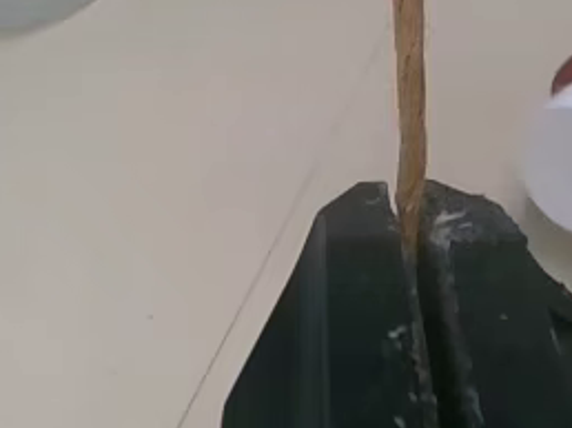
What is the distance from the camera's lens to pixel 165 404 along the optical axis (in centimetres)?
33.4

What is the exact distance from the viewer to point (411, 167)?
0.09 meters

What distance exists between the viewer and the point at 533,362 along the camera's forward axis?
0.06 meters

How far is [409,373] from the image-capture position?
6.4cm

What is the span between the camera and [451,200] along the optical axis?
0.08m

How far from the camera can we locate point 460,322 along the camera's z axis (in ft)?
0.22

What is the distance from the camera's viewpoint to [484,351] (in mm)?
65

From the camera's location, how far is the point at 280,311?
7.6cm
